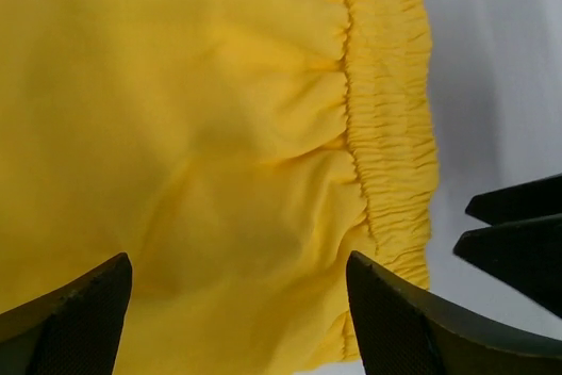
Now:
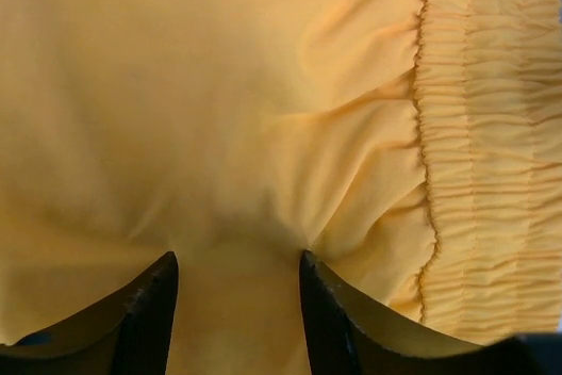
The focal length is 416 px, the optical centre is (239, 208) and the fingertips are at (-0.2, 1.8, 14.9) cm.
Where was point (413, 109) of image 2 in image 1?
[351, 157]
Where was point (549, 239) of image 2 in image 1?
[419, 237]
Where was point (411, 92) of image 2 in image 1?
[346, 146]
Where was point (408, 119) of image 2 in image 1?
[350, 164]
